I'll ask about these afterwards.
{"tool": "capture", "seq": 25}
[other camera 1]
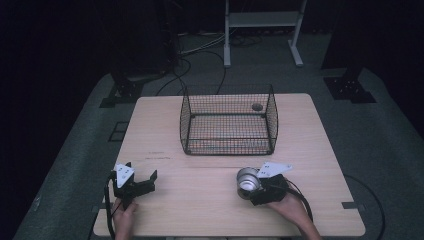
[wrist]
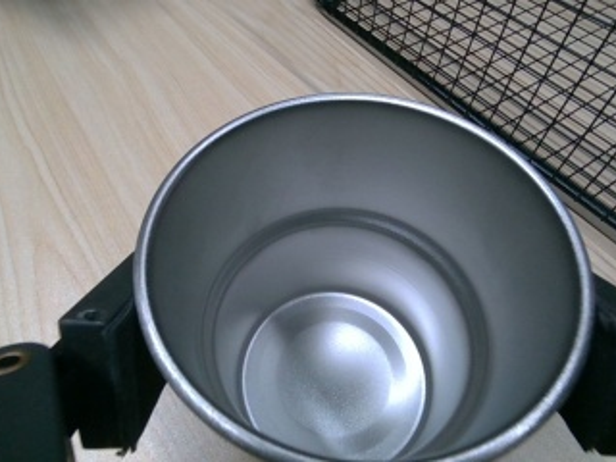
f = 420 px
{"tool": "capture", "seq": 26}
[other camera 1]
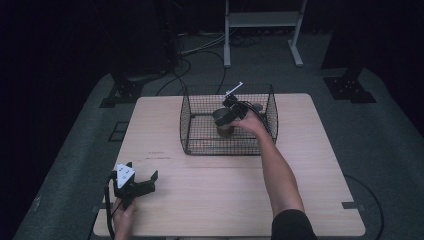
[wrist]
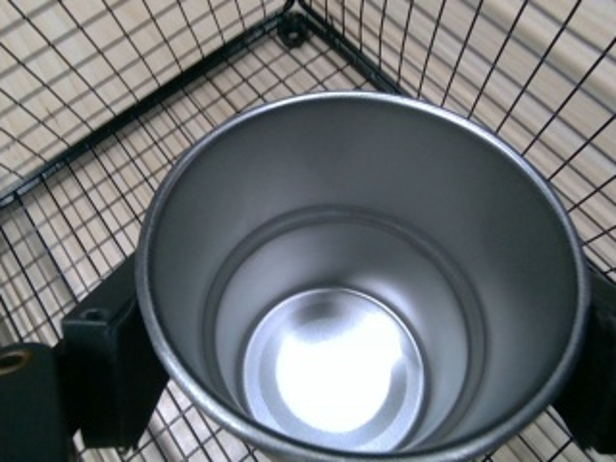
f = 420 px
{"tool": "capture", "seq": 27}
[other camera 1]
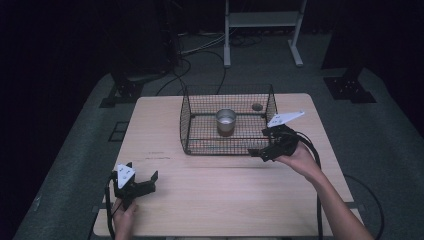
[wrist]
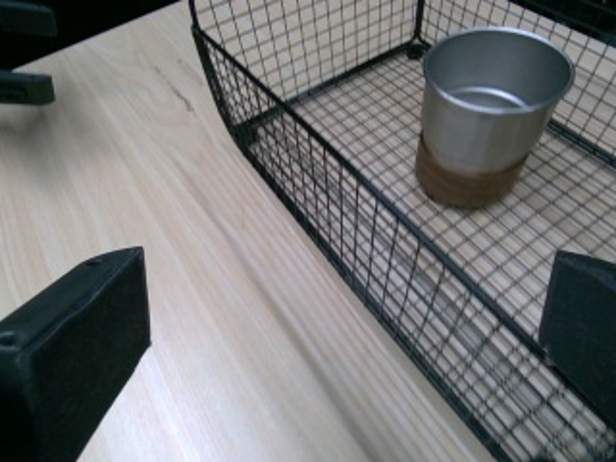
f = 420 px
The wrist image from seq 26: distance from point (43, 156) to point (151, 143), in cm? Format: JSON {"estimate_cm": 5.7}
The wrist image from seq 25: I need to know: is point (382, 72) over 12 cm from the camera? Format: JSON {"estimate": true}
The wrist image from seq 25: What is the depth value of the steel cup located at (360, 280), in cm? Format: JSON {"estimate_cm": 12.0}
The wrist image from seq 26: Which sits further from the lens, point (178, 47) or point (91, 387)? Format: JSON {"estimate": "point (178, 47)"}
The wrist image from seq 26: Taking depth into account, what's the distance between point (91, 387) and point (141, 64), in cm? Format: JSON {"estimate_cm": 20.2}
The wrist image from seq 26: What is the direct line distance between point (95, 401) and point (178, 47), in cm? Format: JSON {"estimate_cm": 20.6}
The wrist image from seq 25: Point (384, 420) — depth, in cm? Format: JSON {"estimate_cm": 10.1}
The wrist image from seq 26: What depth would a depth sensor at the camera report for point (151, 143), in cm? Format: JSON {"estimate_cm": 20.2}
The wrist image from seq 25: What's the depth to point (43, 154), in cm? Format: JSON {"estimate_cm": 20.3}
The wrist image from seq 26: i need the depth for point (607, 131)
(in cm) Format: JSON {"estimate_cm": 18.6}
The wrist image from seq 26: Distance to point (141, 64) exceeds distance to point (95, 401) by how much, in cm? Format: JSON {"estimate_cm": 15.7}
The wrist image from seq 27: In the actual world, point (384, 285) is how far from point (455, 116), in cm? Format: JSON {"estimate_cm": 10.8}
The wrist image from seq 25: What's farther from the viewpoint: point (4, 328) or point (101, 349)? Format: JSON {"estimate": "point (4, 328)"}
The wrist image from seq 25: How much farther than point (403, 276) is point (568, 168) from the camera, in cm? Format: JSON {"estimate_cm": 8.7}
